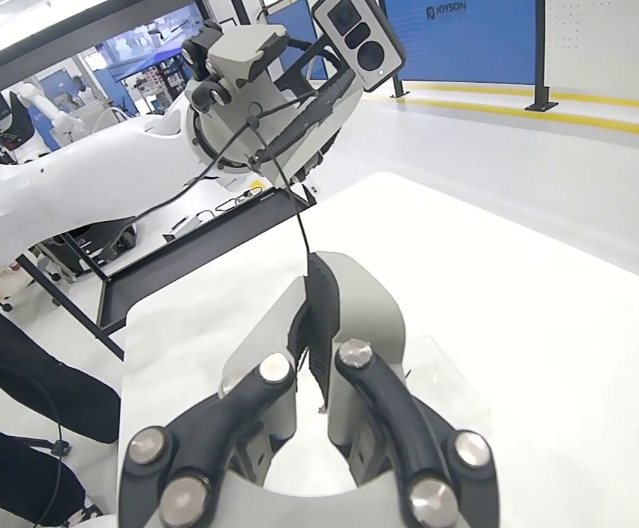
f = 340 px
[INFO] the surface at <146, 266> camera distance: 42.4 inches
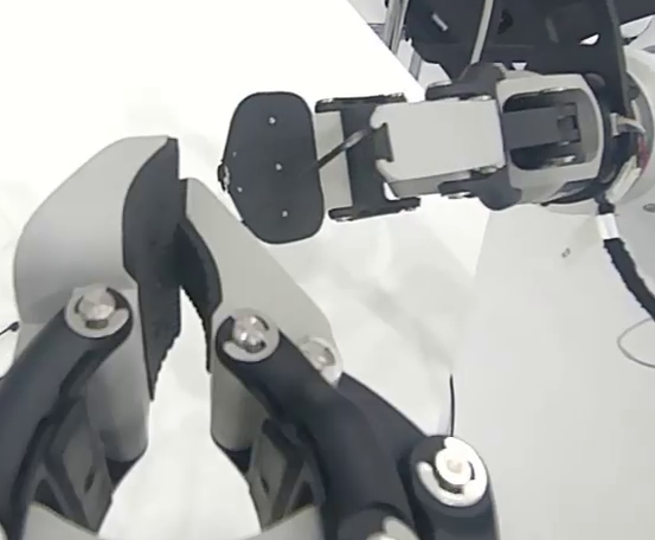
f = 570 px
[INFO] the surface at <1, 362> camera distance: 9.5 inches
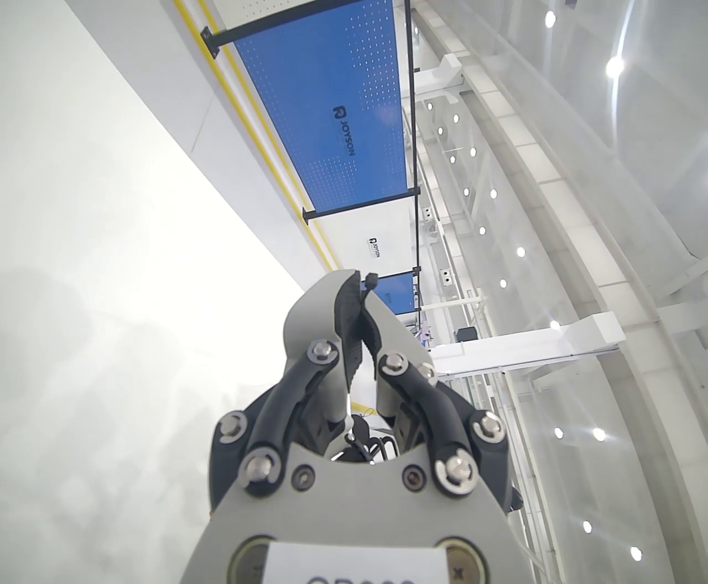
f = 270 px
[INFO] the blue panel at <333, 109> camera distance: 59.7 inches
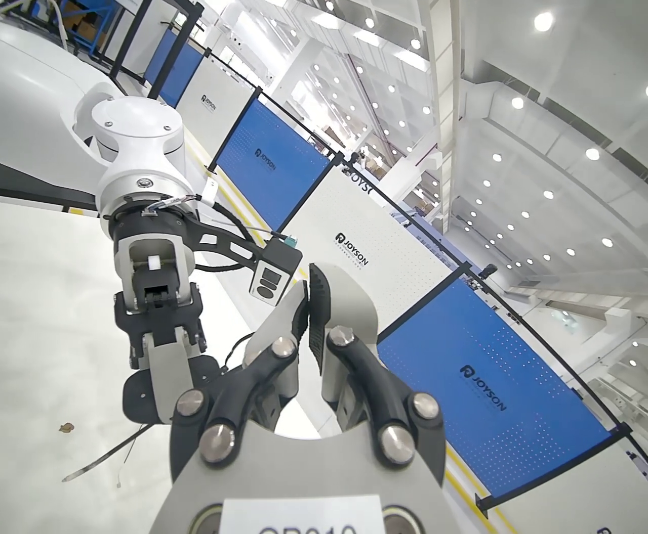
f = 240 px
[INFO] the surface at <250, 44> camera distance: 103.9 inches
